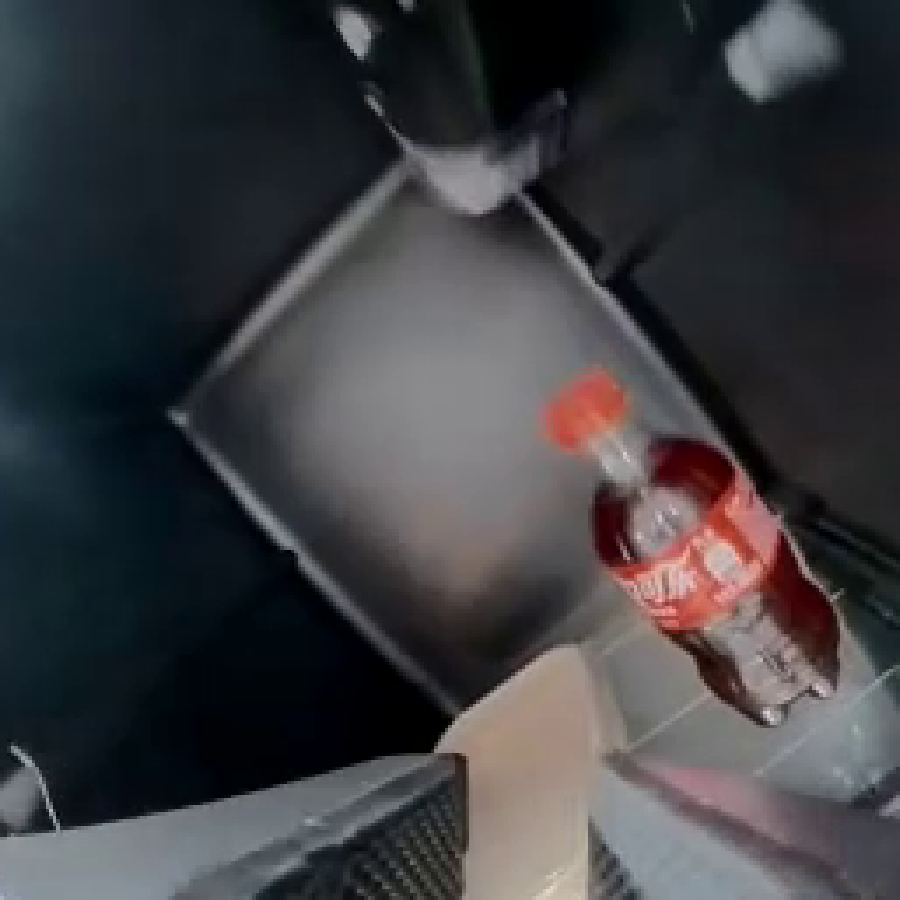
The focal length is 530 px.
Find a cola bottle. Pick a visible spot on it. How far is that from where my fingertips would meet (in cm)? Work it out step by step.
Where the fingertips would meet: pixel (483, 738), depth ≈ 10.7 cm
Cola bottle: pixel (705, 555), depth ≈ 17.8 cm
Ahead = object depth - fingertip depth = 17.8 - 10.7 = 7.1 cm
Right of the fingertips ≈ 7.3 cm
Down from the fingertips ≈ -3.0 cm
Total distance = √(ahead² + right² + down²) = √(7.1² + 7.3² + (-3.0)²) = 10.6 cm
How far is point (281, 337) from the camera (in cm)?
36.8
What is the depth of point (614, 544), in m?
0.194
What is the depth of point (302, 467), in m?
0.392
